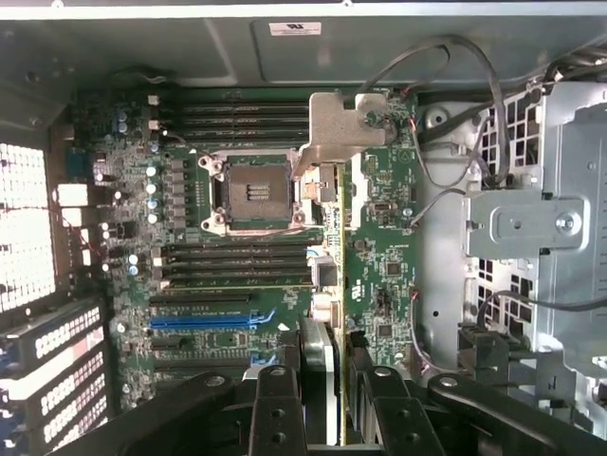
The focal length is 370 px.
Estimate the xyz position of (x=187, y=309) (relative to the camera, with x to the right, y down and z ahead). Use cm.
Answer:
(-10.5, 7.0, 34.1)

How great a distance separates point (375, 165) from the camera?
33.5 centimetres

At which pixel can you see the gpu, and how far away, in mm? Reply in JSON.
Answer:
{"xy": [329, 365], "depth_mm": 127}

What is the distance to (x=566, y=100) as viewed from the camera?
10.13 inches

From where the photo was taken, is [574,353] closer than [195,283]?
Yes

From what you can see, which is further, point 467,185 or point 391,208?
point 467,185

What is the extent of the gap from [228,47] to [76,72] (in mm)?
126

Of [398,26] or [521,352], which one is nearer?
[398,26]

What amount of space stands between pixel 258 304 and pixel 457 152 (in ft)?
0.77

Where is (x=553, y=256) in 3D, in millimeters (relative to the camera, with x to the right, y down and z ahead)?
(182, 18, 268)

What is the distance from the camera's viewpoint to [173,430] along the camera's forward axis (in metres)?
0.08

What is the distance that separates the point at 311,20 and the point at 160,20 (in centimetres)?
8.0

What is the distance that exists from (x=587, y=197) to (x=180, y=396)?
0.976ft

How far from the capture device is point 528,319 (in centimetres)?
27.9

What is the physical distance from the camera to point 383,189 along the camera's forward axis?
336mm

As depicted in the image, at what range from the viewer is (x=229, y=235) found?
0.34 meters

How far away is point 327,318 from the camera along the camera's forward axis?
153 mm

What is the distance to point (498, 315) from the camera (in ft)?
1.05
